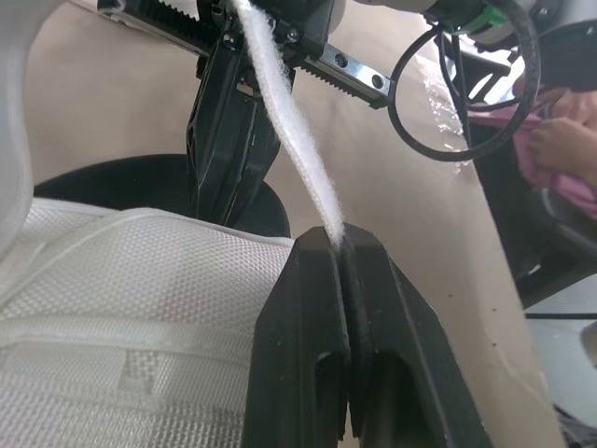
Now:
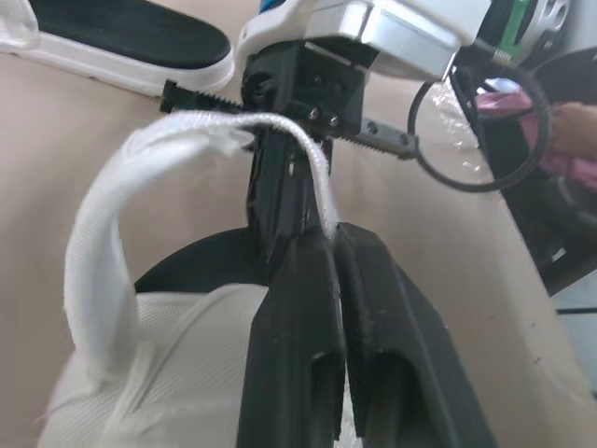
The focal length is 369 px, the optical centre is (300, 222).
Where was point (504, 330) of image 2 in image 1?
[462, 311]
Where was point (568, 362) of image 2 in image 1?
[526, 352]
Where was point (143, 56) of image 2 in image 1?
out of view
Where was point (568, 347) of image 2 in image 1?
[528, 337]
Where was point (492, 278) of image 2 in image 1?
[458, 258]
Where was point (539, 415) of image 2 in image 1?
[487, 401]
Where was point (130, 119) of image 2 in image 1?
[81, 35]
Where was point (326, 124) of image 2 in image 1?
[284, 37]
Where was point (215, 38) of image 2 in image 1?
out of view
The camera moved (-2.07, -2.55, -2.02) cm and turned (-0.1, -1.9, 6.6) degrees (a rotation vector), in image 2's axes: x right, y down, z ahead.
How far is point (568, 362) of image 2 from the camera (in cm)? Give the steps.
Match in image 1: (526, 352)
Lens distortion: small
With the camera's turn undone = (526, 352) rotated by (0.1, 1.9, -6.6) degrees = (557, 326)
Parallax in y = 326 - 362 = -36 px
Pixels from centre = 326 - 222 = 104 px
Depth = (focal length × move down - pixels from centre × move ahead) / parallax = (369 × (-2.55) - 104 × (-2.02)) / (-36) = (-940.95 - (-210.08)) / (-36) = -730.87 / (-36) = 20.3 cm
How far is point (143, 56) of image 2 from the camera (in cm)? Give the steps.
Match in image 1: out of view, so can't triangulate
Depth ≈ 22.1 cm
